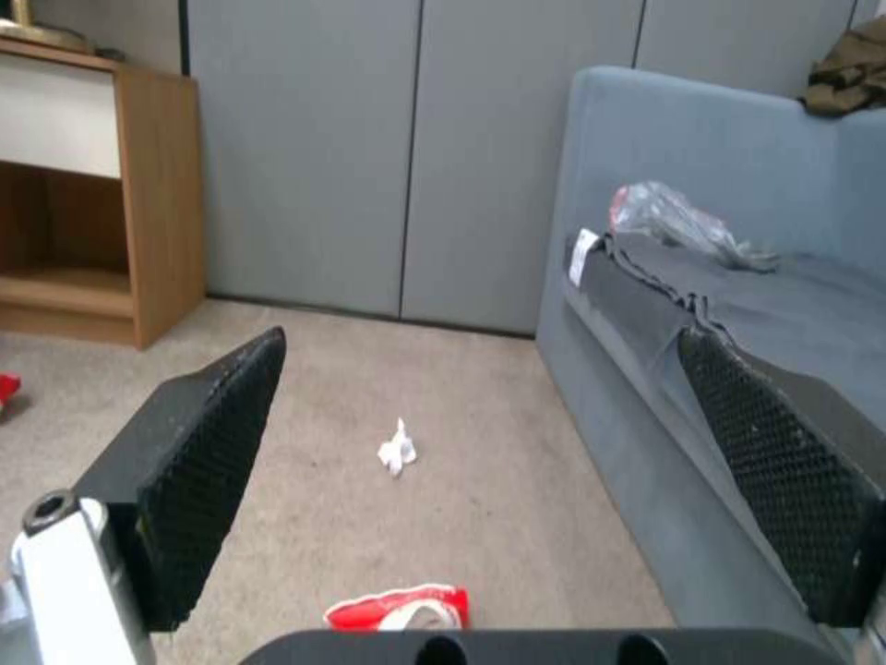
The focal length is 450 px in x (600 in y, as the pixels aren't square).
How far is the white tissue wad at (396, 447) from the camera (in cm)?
76.6
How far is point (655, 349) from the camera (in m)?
0.666
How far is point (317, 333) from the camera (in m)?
1.193
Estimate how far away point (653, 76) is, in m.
1.112
